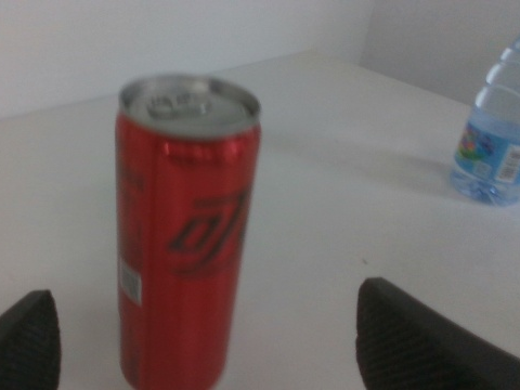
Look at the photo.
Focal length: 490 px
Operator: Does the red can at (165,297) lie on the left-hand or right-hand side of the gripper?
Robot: Left.
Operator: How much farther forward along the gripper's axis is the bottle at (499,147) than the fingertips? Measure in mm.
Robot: 263 mm.
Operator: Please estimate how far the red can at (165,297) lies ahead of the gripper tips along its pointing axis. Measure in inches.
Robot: 3.2 in.
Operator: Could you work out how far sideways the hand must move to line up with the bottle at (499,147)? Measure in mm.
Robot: 228 mm right.
